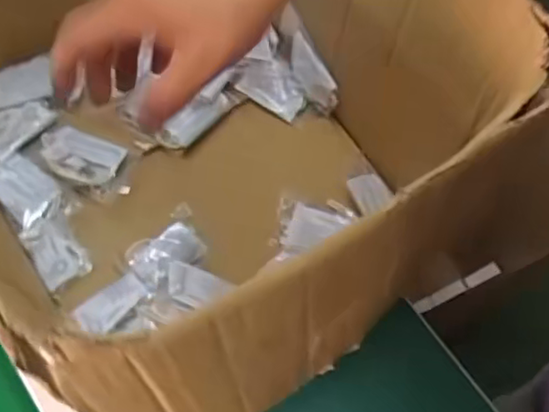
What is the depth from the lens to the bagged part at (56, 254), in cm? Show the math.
Edge pixels: (37, 222), (74, 282)
Actual size across the view: about 6.6 cm
Apparent size = sqrt((74 - 37)^2 + (282 - 222)^2) = 70 px
Focal length: about 620 px
Distance = focal length * actual size / apparent size = 620 * 6.6 / 70 = 58.5 cm
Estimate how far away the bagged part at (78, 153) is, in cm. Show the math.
Edge pixels: (39, 142), (119, 174)
Actual size across the view: about 8.5 cm
Apparent size = sqrt((119 - 39)^2 + (174 - 142)^2) = 86 px
Distance = focal length * actual size / apparent size = 620 * 8.5 / 86 = 61.3 cm
